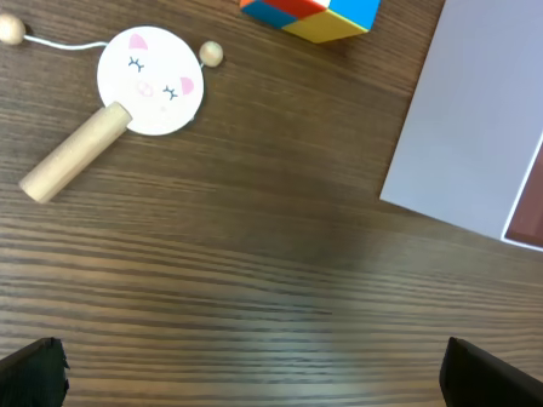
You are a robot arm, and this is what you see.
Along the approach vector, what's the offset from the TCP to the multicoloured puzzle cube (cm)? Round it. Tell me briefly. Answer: About 14 centimetres along the axis.
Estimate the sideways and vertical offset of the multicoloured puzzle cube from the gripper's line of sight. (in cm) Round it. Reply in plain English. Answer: 3 centimetres to the right and 8 centimetres up in the end effector's frame.
